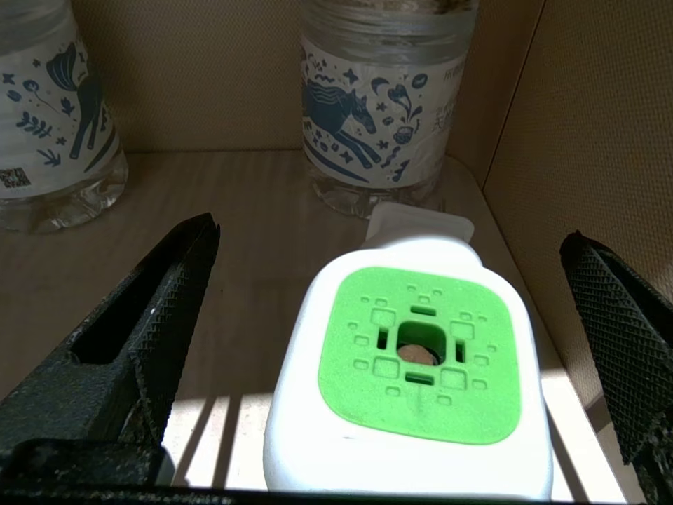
The point at (158, 283) further away than the point at (368, 436)?
yes

am i right that the point at (646, 257) is further from camera than the point at (111, 238)
no

The point at (303, 186) or the point at (528, 188), farther from camera?
the point at (303, 186)

How far from the camera would you say the point at (610, 355) is? Roughly is fine. Write numbers in words.
nine centimetres

The point at (646, 257) is how far from the point at (303, 186)? Roughly is fine. Write numbers in words.
fifteen centimetres

